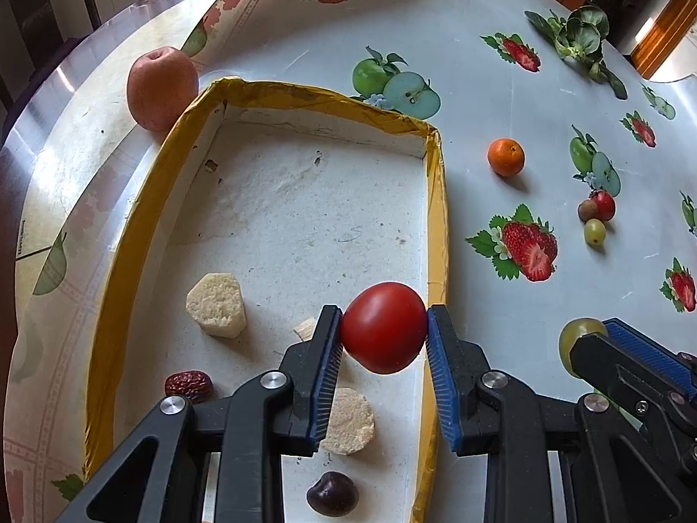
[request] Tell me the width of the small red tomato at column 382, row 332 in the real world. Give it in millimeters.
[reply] About 31 mm across.
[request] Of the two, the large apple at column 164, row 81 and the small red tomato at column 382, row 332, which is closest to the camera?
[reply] The small red tomato, by the look of it.
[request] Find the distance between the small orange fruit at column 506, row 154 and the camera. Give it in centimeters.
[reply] Depth: 29.0 cm.
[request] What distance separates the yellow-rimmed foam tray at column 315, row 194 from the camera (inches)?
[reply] About 9.9 in.
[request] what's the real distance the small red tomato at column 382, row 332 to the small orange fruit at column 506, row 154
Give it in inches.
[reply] 9.3 in or so.
